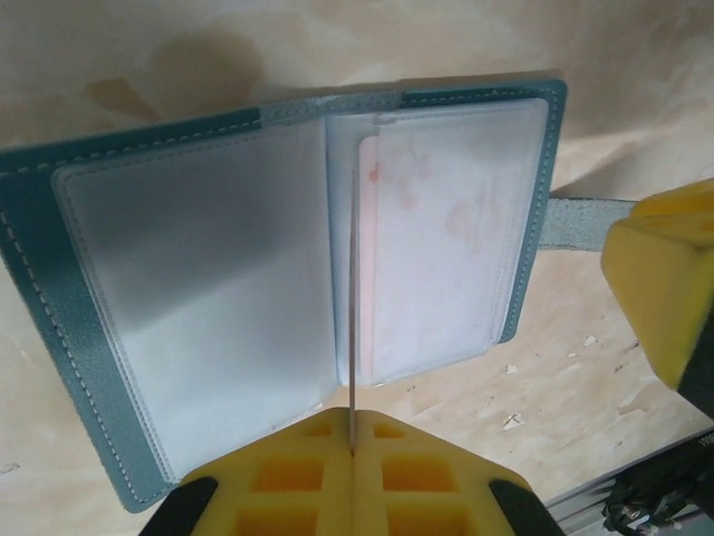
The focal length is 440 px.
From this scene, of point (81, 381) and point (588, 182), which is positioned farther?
point (588, 182)

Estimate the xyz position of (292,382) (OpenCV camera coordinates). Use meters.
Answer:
(-0.018, 0.035, 0.141)

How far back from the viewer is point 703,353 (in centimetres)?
9.0

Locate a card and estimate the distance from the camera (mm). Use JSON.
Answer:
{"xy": [369, 268], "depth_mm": 136}

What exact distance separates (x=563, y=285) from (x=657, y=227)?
93mm

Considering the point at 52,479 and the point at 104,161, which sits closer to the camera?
the point at 104,161

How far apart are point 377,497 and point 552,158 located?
0.129 meters

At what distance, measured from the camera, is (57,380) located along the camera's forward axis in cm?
12.9

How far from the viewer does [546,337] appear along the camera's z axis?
20.6 centimetres

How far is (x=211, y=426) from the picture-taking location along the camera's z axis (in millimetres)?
127

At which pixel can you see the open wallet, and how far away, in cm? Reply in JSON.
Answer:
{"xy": [189, 312], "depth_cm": 10.9}

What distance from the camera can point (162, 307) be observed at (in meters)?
0.105

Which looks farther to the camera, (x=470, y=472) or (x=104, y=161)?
(x=104, y=161)

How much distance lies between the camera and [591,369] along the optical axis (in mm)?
235

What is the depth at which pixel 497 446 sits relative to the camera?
0.783 ft

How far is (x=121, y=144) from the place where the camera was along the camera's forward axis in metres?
0.089

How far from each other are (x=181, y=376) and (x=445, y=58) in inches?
4.46

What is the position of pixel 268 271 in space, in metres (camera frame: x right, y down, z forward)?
(-0.022, 0.000, 0.118)

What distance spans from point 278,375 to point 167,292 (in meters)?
0.046
